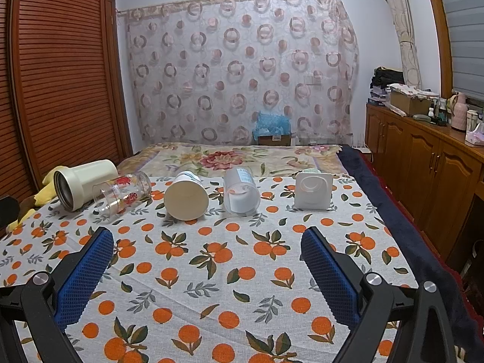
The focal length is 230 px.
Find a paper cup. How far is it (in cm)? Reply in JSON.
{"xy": [186, 197], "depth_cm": 36.4}
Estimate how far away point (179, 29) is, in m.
2.020
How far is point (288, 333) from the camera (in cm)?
16.9
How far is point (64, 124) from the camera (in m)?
1.022
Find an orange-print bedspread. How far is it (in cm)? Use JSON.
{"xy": [207, 308], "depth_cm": 21.3}
